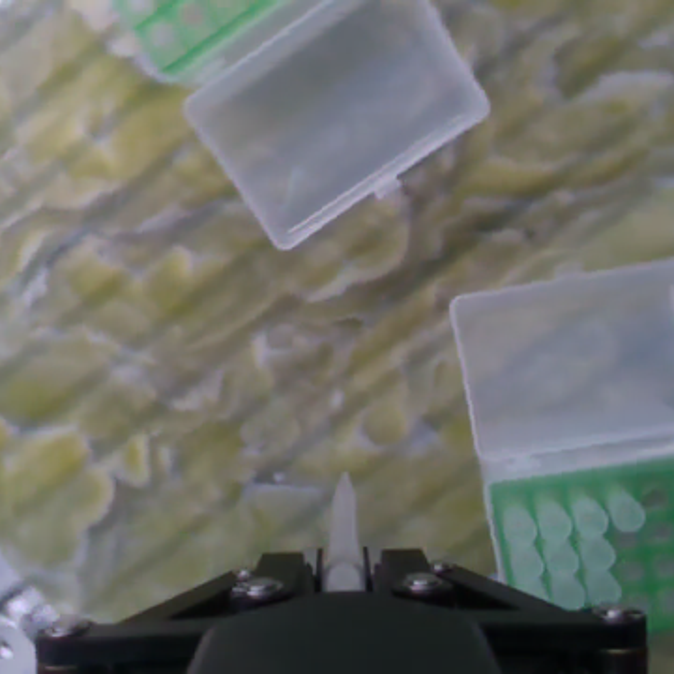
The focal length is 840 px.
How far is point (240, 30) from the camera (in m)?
0.525
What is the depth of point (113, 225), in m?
0.553
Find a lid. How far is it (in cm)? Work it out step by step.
Position in the image: (349, 94)
Endpoints: (232, 180), (446, 33)
Span in pixels = sqrt((446 - 232)^2 + (180 - 33)^2) = 260 px
Physical span: about 16.1 cm
Depth = focal length * physical span / span in pixels = 840 * 16.1 / 260 = 52.0 cm
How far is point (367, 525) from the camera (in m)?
0.573
